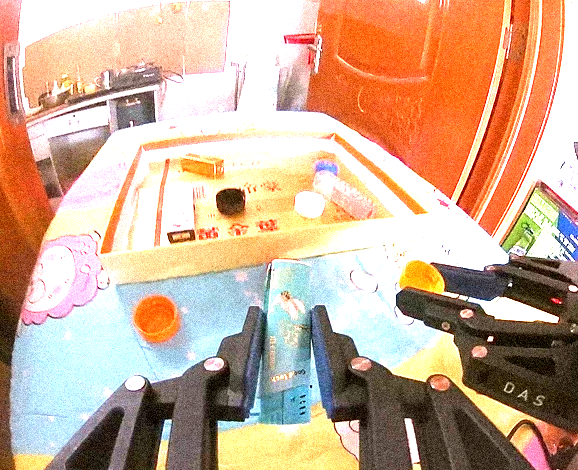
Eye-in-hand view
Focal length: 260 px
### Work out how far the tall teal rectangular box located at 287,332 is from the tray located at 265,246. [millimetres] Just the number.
91

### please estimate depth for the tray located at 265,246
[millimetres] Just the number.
194

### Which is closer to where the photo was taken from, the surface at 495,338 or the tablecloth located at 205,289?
surface at 495,338

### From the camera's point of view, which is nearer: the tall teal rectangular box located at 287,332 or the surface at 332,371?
surface at 332,371

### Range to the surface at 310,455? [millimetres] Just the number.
101

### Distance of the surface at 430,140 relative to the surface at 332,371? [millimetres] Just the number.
713

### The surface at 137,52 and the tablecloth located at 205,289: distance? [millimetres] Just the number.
2168

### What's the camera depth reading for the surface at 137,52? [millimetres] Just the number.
1376

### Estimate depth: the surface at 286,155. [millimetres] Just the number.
371

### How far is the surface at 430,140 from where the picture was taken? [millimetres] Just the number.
605

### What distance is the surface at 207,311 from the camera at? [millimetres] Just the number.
167

